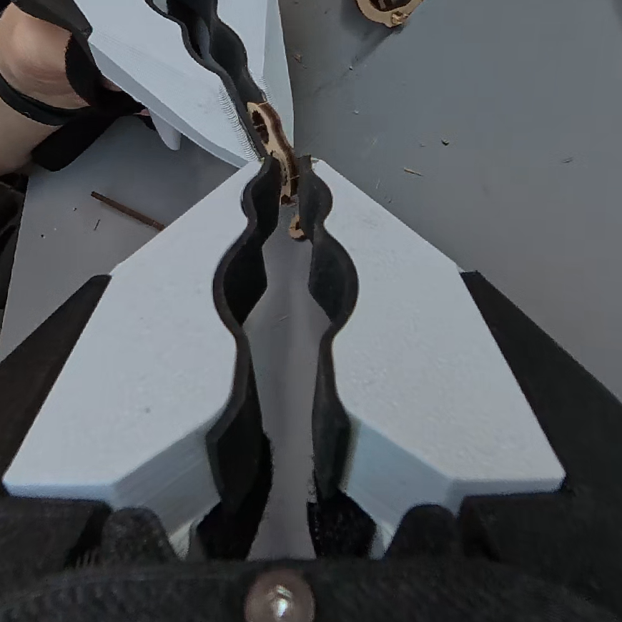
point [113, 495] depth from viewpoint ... 2.6 in.
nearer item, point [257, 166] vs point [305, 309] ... Point [257, 166].
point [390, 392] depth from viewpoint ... 3.1 in.
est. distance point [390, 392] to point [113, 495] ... 1.4 in.
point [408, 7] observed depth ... 7.3 in.
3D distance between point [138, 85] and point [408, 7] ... 3.9 in.
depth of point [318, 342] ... 6.8 in.
